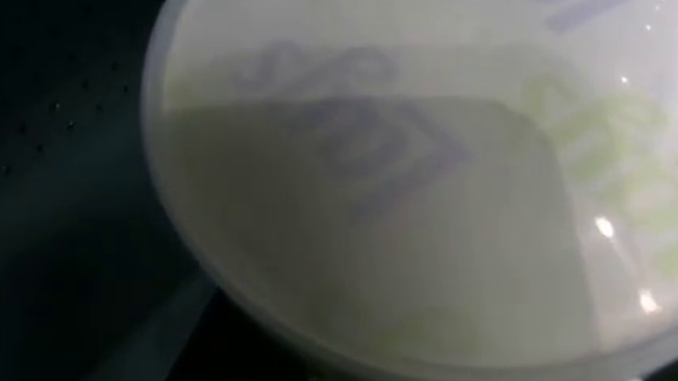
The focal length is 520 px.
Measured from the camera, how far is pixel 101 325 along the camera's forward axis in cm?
33.6

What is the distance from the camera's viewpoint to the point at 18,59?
0.349 m

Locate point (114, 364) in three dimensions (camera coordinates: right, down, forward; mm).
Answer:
(-135, 105, 323)

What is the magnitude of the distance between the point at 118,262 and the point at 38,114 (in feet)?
0.393

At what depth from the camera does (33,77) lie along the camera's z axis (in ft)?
1.188

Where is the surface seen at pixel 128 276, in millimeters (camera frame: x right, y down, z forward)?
(-138, 57, 353)

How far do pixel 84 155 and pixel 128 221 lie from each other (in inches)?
2.86

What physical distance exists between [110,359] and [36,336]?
0.050 meters

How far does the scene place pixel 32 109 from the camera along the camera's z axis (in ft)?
1.218

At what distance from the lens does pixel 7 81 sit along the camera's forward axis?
352 mm

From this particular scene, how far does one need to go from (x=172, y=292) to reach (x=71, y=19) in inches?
7.64

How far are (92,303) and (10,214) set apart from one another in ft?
0.308

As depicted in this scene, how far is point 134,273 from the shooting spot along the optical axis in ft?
1.161

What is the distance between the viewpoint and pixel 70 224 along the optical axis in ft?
1.226

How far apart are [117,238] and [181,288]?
62 mm

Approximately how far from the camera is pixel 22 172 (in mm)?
384

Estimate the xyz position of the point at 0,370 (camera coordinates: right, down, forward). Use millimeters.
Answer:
(-199, 107, 321)

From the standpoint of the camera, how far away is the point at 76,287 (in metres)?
0.349
